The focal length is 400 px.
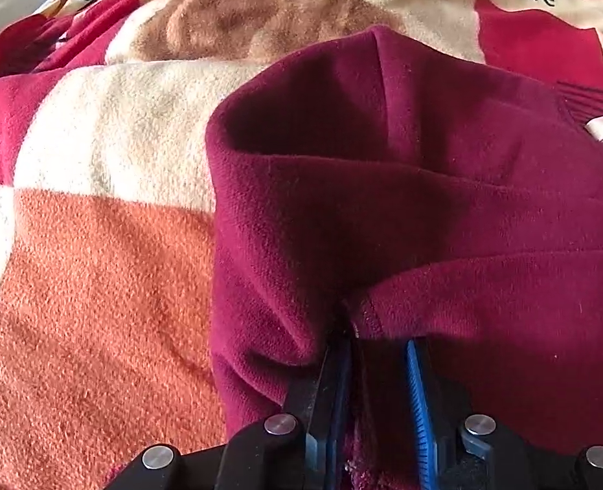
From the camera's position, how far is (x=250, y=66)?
171mm

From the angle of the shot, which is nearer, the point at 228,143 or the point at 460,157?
the point at 228,143

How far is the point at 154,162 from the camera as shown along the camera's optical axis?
5.88 inches

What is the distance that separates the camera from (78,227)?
0.151 m

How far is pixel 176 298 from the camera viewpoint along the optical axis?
14.3 centimetres

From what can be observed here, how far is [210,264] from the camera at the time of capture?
0.144 metres

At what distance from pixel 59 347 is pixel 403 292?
0.136 meters

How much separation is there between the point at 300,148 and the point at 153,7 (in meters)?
0.200

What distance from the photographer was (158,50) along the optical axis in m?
0.209

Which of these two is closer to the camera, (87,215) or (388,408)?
(388,408)

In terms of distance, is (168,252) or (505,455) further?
(168,252)

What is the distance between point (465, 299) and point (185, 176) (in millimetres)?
109

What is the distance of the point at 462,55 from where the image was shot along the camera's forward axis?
23.4 cm

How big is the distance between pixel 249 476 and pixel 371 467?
1.82 inches

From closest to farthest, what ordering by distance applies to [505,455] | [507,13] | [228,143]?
[505,455], [228,143], [507,13]

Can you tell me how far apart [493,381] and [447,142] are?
8.1cm

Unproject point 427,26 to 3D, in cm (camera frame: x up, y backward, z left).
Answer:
(15.2, -23.5, -8.0)

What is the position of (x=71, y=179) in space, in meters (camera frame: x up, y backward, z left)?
(0.028, -0.153, 0.102)

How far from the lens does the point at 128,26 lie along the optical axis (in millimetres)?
219

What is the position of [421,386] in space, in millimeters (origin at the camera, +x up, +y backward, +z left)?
(-33, -86, -27)

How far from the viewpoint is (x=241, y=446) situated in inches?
2.83

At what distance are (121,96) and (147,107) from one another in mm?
19

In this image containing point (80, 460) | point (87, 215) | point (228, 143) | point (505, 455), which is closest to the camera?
point (505, 455)
